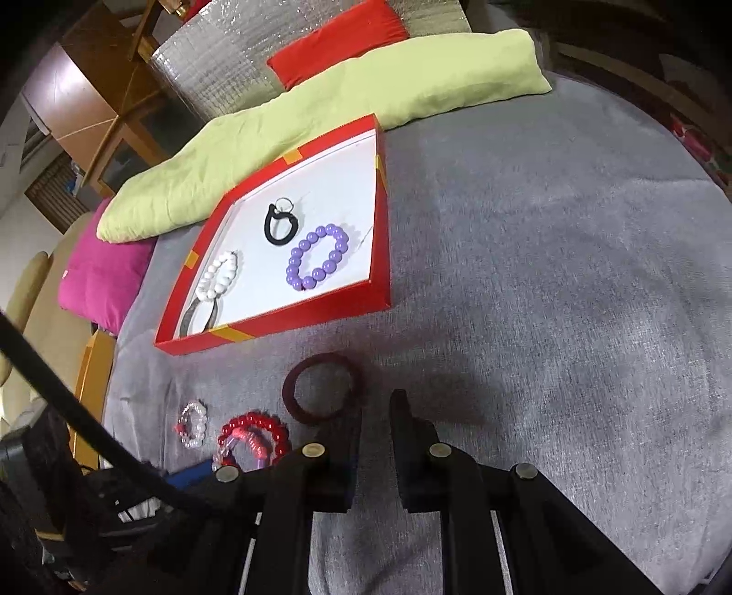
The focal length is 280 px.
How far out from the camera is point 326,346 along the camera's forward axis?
17.5 cm

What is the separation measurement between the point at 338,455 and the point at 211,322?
0.218 meters

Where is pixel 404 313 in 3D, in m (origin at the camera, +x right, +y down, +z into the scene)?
(0.019, -0.005, 0.164)

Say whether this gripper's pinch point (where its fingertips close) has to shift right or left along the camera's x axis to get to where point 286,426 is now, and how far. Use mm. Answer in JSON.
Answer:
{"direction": "left", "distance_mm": 53}

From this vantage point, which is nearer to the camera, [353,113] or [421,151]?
[421,151]

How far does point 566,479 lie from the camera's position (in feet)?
0.288

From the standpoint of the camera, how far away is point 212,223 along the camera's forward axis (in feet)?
1.136

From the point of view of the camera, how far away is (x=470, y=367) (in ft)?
0.436

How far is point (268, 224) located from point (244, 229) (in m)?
0.084

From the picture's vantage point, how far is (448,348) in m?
0.142

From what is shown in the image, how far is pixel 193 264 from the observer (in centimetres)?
31.0

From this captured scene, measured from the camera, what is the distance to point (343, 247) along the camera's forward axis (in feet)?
0.662

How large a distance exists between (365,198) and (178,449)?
287 millimetres

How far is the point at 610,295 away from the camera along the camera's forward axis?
11.4 cm

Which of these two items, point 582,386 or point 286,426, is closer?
point 582,386

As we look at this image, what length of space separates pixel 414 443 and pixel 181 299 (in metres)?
0.325

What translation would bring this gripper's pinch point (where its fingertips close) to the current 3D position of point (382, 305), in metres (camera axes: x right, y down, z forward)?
(0.006, -0.046, 0.037)

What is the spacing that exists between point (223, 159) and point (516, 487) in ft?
1.660

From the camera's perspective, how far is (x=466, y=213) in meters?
0.183

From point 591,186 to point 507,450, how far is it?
20.1 cm

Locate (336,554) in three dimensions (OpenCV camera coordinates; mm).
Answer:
(-19, 124, 112)

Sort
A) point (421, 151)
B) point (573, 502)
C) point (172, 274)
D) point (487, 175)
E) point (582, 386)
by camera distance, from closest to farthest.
point (573, 502)
point (582, 386)
point (487, 175)
point (421, 151)
point (172, 274)

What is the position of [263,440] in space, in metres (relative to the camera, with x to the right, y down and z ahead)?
(-0.068, 0.075, 0.158)

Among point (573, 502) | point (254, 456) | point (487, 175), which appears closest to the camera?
point (573, 502)

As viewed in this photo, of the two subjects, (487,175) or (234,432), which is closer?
(234,432)

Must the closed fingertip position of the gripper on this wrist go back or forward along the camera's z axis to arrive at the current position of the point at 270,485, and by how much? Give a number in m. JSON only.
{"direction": "back", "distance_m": 0.067}

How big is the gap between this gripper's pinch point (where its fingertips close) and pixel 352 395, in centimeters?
2.6
